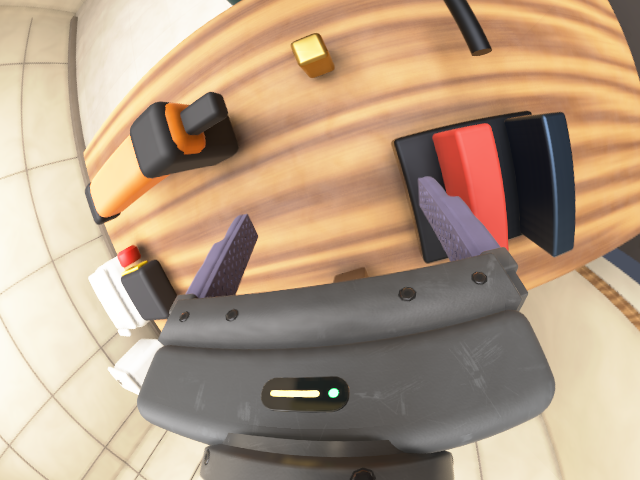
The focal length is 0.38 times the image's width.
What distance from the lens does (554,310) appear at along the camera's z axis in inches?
25.46

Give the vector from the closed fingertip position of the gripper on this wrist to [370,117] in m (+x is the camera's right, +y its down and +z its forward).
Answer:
(0.044, -0.105, 0.070)

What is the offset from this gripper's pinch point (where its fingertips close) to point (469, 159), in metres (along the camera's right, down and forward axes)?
(0.090, -0.033, -0.021)

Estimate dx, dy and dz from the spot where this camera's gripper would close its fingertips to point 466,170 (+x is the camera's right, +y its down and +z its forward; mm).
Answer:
(89, -26, -17)

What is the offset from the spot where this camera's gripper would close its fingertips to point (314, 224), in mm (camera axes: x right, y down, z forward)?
(-14, 2, 125)

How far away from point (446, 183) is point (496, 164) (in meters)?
0.062

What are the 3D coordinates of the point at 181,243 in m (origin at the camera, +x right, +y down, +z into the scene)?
(-0.213, 0.005, 0.328)

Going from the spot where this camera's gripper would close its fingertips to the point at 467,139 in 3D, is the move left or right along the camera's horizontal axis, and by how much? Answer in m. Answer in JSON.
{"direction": "right", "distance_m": 0.087}

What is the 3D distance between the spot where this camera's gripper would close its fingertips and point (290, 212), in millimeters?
132

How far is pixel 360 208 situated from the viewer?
25.9cm

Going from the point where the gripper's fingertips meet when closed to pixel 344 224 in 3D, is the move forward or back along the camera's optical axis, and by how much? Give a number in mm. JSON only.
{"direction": "forward", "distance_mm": 118}

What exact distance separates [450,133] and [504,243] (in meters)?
0.090

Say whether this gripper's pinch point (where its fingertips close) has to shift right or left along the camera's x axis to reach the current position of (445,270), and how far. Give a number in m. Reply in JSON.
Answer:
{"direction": "right", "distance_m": 0.026}

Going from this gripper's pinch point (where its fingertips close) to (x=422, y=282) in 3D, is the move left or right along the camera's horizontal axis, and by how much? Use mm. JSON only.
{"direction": "right", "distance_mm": 19}

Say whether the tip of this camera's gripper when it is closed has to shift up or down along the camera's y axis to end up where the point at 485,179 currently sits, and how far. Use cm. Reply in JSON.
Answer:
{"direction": "up", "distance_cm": 2.1}

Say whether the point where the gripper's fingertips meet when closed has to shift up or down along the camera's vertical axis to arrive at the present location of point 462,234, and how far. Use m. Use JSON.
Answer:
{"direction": "down", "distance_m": 0.018}

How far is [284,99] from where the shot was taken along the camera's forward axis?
0.753 feet

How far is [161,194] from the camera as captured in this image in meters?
0.305

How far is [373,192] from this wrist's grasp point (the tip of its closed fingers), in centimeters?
11.4

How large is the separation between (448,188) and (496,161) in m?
0.061
